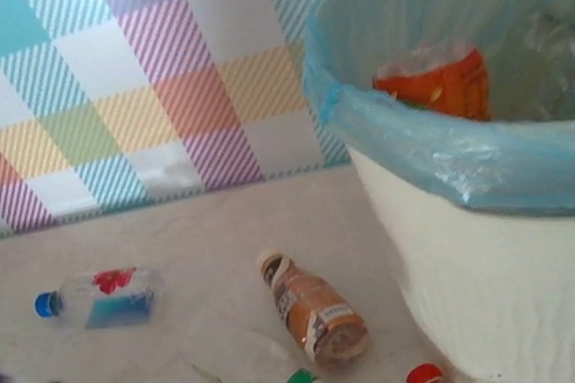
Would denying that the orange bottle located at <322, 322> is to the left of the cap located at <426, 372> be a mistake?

yes

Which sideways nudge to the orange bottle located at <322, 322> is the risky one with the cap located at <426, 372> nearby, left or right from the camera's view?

right

